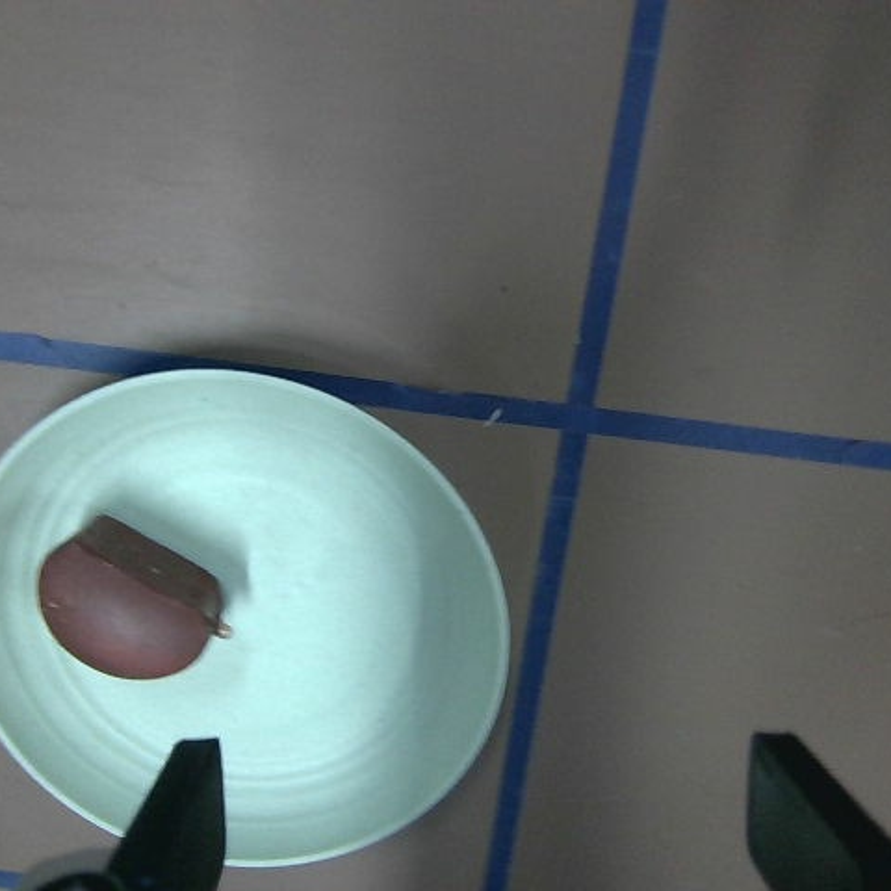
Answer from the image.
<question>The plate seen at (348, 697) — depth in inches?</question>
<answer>13.4 inches.</answer>
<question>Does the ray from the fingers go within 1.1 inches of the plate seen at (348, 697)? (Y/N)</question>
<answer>N.</answer>
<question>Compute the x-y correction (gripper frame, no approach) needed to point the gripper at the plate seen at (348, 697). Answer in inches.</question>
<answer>Left 1.5 inches; down 2.3 inches.</answer>
